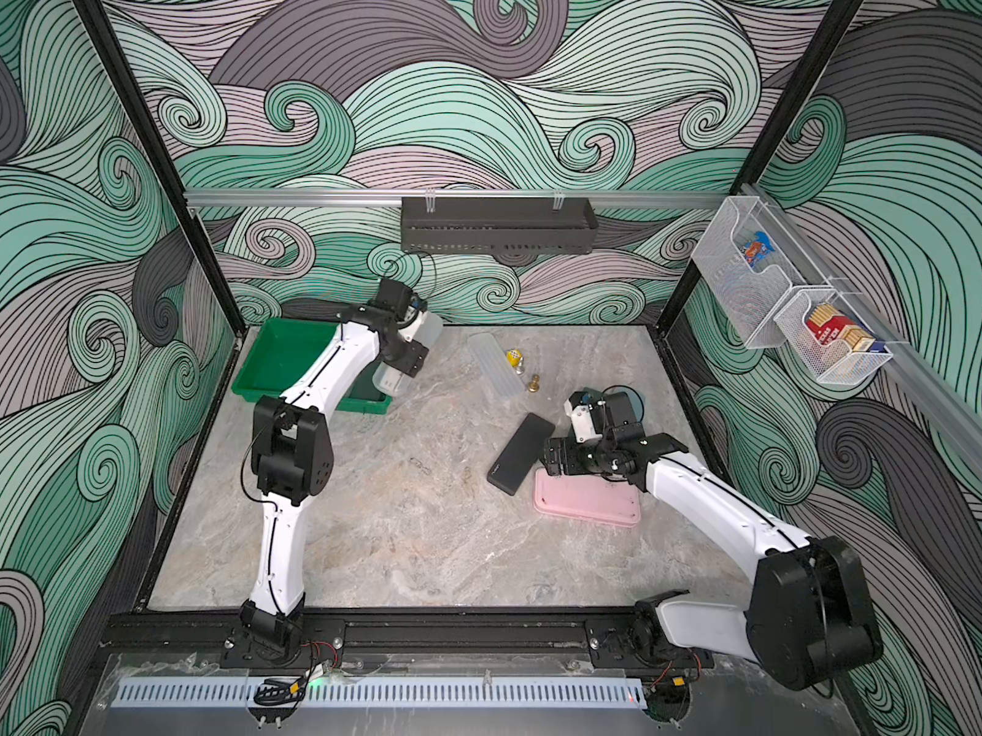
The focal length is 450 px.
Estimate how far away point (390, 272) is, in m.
1.151
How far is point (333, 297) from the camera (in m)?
1.228
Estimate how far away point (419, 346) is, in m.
0.875
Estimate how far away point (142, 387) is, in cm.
86.5
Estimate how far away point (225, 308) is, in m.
1.189
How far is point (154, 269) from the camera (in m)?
0.908
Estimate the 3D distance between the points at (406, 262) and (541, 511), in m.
0.665
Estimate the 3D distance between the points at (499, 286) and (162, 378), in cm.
82.2
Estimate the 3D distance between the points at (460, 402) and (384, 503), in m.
0.299
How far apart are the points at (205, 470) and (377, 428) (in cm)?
37.8
